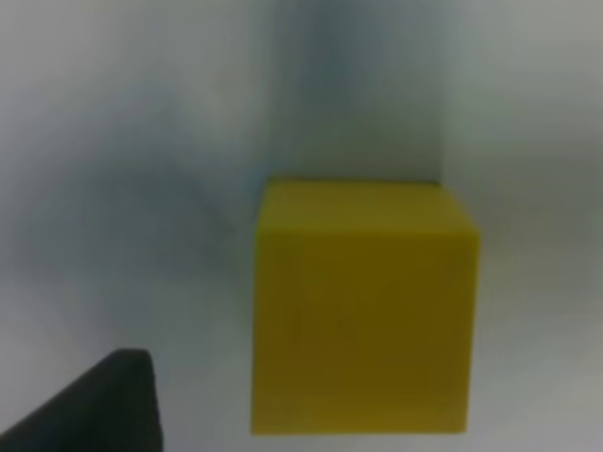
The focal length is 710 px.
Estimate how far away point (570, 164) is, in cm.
17.2
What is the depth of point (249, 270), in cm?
17.1
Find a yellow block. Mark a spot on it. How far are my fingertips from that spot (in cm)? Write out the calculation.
Where the fingertips would meet: at (403, 375), depth ≈ 12.4 cm
Yellow block: at (366, 269), depth ≈ 12.8 cm
Forward = object depth - fingertip depth = 12.8 - 12.4 = 0.4 cm
Right of the fingertips ≈ -0.7 cm
Down from the fingertips ≈ -1.8 cm
Straight-line distance = √(forward² + right² + down²) = √(0.4² + (-0.7)² + (-1.8)²) = 2.0 cm
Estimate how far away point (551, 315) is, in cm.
18.1
